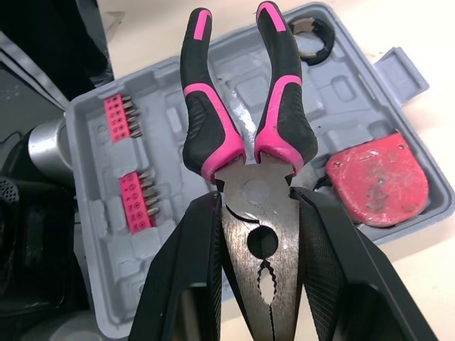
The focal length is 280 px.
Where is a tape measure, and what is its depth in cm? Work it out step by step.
Location: (377, 178)
Opposite edges: (361, 144), (400, 222)
Apparent span = √((400 - 361)² + (222 - 144)²) = 87 px
Real span ≈ 5.8 cm
Distance from the camera = focal length × real span / apparent span = 280 × 5.8 / 87 = 18.7 cm
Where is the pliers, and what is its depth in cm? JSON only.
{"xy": [247, 191], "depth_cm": 8.7}
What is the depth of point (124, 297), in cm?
19.6
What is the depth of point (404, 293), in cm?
5.7
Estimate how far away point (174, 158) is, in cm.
23.4
